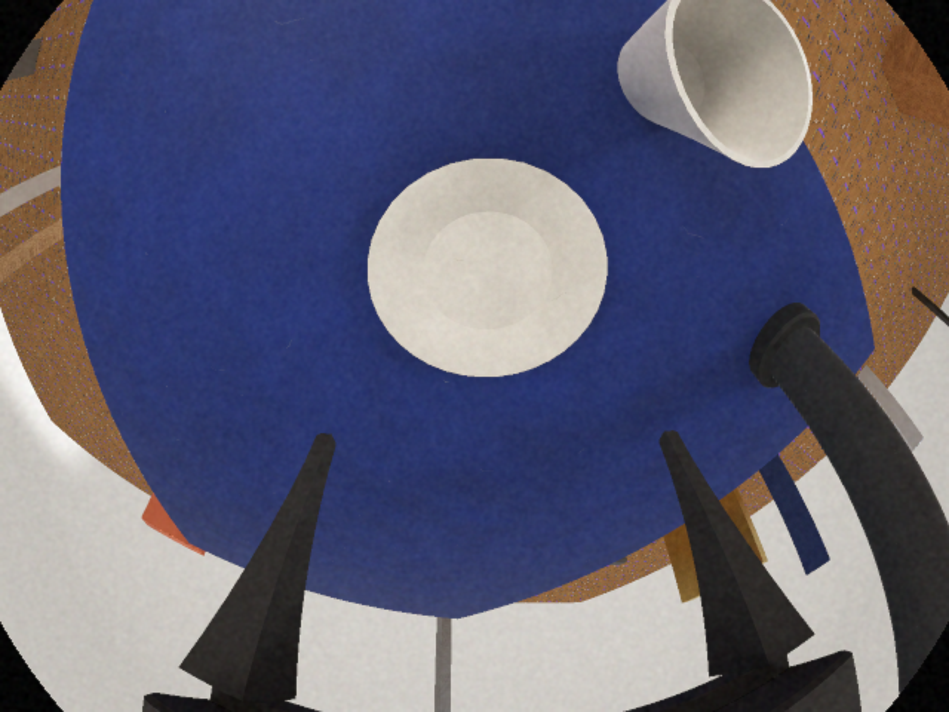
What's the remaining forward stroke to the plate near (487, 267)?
4.9 in
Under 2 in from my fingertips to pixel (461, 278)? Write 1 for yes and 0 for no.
0
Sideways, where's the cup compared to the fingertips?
right by 5.0 in
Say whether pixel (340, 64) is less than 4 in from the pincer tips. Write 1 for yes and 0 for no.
0
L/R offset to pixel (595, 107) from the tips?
right by 2.2 in
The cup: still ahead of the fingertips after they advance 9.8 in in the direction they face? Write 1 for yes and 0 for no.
0
